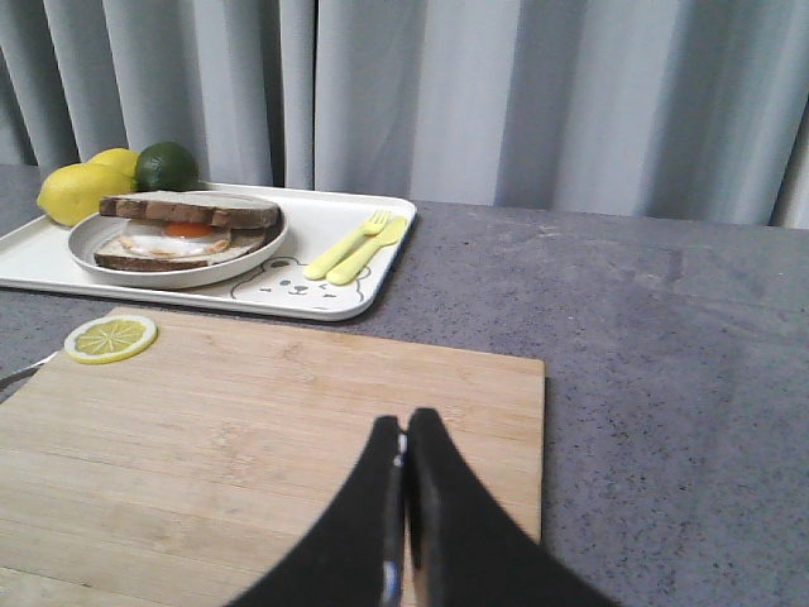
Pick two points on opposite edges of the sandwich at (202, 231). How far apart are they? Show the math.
Actual size: about 14.2 cm
Endpoints: (123, 231), (279, 231)
Size in pixels = 279 - 123 = 156 px
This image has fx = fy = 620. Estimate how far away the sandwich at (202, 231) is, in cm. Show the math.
Depth = focal length * actual size / size in pixels = 620 * 14.2 / 156 = 56.4 cm
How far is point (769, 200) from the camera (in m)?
0.680
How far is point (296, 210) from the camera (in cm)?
70.3
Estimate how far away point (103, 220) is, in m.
0.625
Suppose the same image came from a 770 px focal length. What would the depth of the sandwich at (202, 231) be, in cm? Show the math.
Depth = focal length * actual size / size in pixels = 770 * 14.2 / 156 = 70.1 cm
